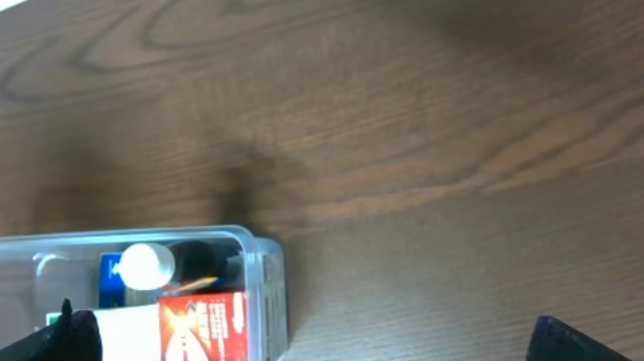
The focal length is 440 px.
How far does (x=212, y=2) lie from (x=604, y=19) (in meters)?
0.359

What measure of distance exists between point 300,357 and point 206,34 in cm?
33.1

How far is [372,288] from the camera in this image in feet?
1.228

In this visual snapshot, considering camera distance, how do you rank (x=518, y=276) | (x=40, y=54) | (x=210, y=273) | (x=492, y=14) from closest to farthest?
(x=210, y=273), (x=518, y=276), (x=492, y=14), (x=40, y=54)

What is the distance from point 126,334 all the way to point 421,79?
33.5cm

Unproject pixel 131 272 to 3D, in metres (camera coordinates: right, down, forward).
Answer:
(-0.122, 0.059, 0.273)

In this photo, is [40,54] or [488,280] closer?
[488,280]

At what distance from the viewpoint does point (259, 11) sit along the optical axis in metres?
0.435

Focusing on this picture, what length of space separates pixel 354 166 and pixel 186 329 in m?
0.196

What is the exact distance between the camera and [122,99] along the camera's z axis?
464 mm

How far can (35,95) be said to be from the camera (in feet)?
1.624

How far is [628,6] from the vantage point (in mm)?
352

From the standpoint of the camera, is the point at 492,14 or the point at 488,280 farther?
the point at 492,14

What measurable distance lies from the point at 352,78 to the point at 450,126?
98mm

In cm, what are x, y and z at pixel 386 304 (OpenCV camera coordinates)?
(5.5, 10.6, 37.0)

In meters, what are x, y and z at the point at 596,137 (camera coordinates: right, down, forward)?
(0.217, -0.034, 0.346)

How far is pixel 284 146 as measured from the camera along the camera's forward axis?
0.411 m

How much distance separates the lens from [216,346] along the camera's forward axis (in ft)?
1.083

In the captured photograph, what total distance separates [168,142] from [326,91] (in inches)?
6.73

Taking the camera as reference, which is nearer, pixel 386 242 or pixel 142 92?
pixel 386 242

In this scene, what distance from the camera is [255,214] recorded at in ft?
1.344

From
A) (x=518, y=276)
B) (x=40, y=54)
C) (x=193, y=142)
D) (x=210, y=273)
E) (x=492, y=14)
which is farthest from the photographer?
(x=40, y=54)

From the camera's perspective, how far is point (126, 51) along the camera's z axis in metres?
0.470
